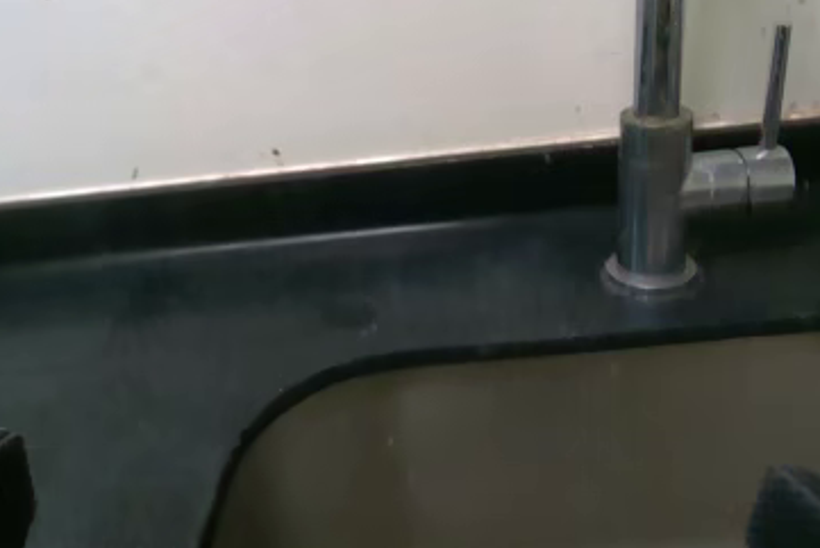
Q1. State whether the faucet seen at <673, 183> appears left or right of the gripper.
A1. Right.

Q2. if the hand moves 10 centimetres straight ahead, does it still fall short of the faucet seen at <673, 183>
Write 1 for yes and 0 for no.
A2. 1

